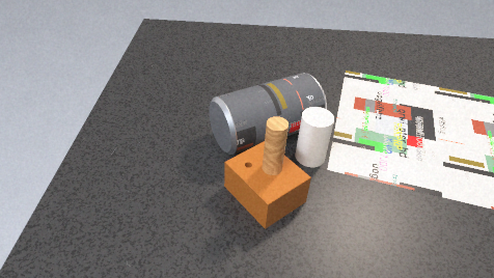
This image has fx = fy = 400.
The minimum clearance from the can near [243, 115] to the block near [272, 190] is 0.009 meters.
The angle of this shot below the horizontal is 43°.
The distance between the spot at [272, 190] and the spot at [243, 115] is 0.087 meters.
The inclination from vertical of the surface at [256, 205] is 0°.
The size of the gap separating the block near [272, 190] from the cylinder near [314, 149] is 0.033 meters.
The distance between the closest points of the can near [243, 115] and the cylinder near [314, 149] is 0.005 meters.
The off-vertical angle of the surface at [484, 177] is 90°.
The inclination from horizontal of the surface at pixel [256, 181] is 0°.
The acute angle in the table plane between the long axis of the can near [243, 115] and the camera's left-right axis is 28°.
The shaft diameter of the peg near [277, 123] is 0.020 meters.
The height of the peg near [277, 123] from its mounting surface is 0.056 meters.
